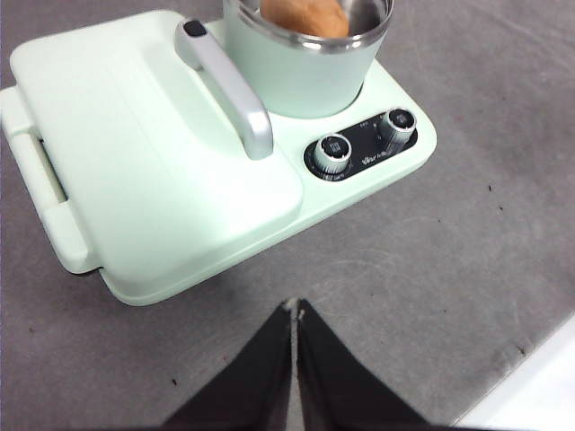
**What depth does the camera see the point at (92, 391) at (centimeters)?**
31.8 cm.

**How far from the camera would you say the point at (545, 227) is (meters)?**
0.469 m.

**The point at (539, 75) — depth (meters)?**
0.605 m.

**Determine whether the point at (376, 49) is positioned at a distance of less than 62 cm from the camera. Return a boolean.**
True

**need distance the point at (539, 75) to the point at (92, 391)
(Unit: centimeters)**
68.5 cm.

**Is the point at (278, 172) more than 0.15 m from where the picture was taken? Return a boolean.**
True

